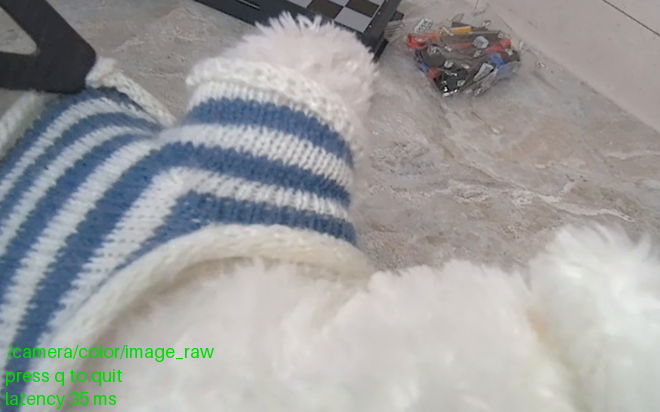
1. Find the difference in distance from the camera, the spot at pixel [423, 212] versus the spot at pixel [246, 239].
30.1 centimetres.
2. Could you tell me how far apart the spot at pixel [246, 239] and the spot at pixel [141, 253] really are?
Estimated: 2.1 centimetres.
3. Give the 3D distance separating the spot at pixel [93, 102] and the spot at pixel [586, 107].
52.3 centimetres or so.
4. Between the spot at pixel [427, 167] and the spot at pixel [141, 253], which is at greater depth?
The spot at pixel [427, 167] is more distant.
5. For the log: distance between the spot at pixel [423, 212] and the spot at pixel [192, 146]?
I'd say 30.7 centimetres.
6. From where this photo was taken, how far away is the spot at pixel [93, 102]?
Roughly 17.9 centimetres from the viewpoint.
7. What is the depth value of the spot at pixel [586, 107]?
I'd say 56.5 centimetres.
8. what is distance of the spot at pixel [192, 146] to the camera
13.8 centimetres.
